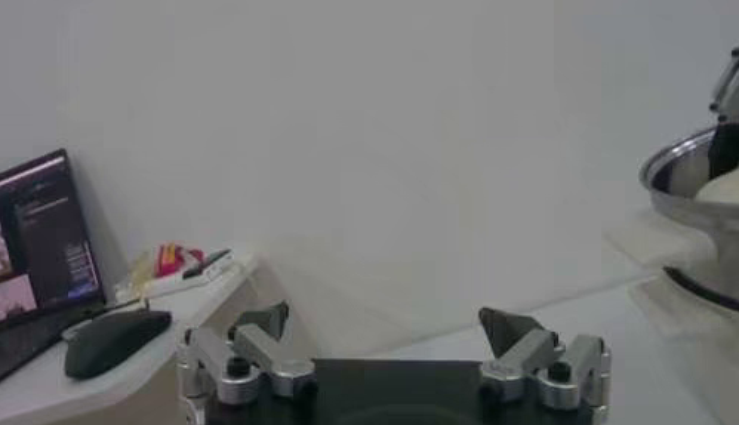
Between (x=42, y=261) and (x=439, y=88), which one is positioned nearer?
(x=439, y=88)

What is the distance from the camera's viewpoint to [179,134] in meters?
0.720

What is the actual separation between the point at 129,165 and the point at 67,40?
20.3 cm

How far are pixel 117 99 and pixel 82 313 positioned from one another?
317 millimetres

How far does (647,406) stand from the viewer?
18.27 inches

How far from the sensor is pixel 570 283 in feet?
2.281

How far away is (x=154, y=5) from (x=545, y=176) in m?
0.603

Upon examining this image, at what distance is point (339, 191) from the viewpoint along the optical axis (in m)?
0.709

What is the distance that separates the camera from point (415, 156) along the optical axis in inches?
26.90

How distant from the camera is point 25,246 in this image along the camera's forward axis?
29.77 inches

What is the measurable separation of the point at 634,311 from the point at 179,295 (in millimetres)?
585

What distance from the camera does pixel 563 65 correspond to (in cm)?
63.1

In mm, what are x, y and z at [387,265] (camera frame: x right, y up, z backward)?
(26, -78, -726)

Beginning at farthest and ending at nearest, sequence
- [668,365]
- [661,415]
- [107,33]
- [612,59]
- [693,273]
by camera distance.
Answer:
[107,33], [612,59], [668,365], [661,415], [693,273]

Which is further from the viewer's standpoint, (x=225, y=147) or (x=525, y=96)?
(x=225, y=147)

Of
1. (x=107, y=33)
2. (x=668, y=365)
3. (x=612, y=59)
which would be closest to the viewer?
(x=668, y=365)

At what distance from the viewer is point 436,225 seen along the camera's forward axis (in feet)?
2.305

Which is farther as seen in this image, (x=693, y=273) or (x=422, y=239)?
(x=422, y=239)

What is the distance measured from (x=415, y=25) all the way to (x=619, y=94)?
0.283m

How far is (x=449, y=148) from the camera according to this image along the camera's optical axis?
26.58 inches

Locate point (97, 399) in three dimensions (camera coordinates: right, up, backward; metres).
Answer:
(-0.241, -0.164, -0.431)

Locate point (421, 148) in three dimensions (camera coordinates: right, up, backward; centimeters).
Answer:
(7.2, 8.9, -68.0)

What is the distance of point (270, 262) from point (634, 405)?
50.3 centimetres
